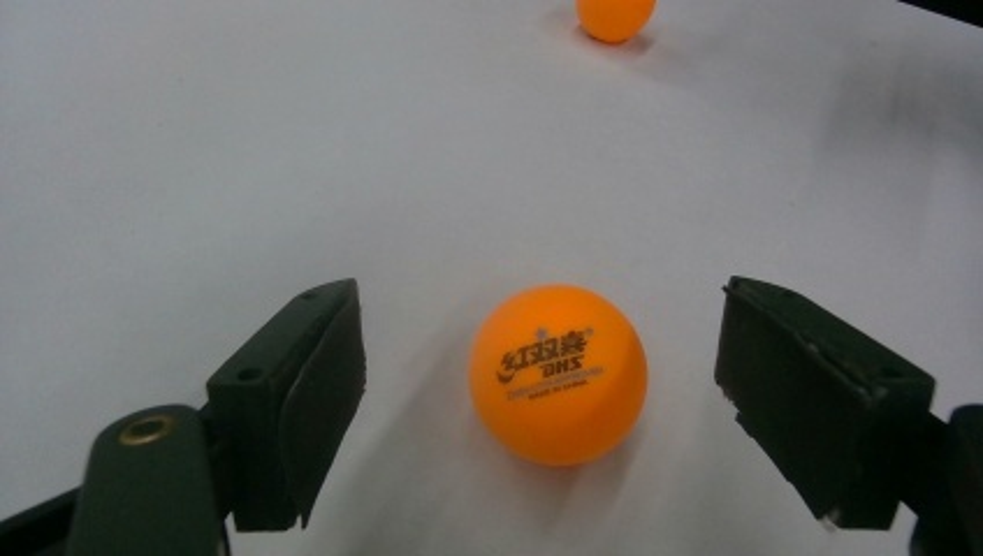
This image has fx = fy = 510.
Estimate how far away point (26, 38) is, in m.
0.212
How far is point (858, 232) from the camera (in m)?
0.192
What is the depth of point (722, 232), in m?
0.183
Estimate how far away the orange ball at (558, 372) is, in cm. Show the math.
Real size ≈ 3.7 cm
Endpoints: (558, 286), (558, 464)
Apparent size = 464 − 286 = 178 px
Distance from the camera = focal length × real size ÷ apparent size = 510 × 3.7 ÷ 178 = 10.6 cm
